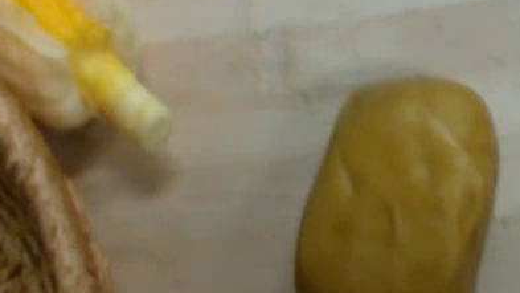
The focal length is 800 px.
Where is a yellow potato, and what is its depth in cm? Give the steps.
Position in the image: (400, 204)
Edge pixels: (305, 206), (483, 240)
Apparent size = sqrt((483 - 305)**2 + (240 - 206)**2) = 181 px
True size ~ 5.5 cm
Distance from the camera = focal length * true size / apparent size = 800 * 5.5 / 181 = 24.3 cm
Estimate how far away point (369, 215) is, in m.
0.232
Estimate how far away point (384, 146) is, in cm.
23.6
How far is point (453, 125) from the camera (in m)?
0.236
